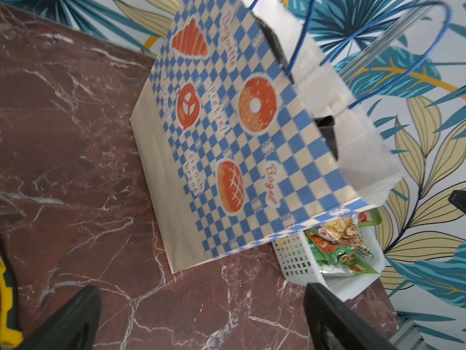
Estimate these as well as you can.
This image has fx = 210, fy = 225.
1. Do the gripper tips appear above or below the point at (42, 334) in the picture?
above
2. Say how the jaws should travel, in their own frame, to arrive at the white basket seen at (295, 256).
right by 173 mm, down by 224 mm and forward by 226 mm
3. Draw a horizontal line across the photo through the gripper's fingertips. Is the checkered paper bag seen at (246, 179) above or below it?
above
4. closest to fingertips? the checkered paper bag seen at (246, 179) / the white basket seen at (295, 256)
the checkered paper bag
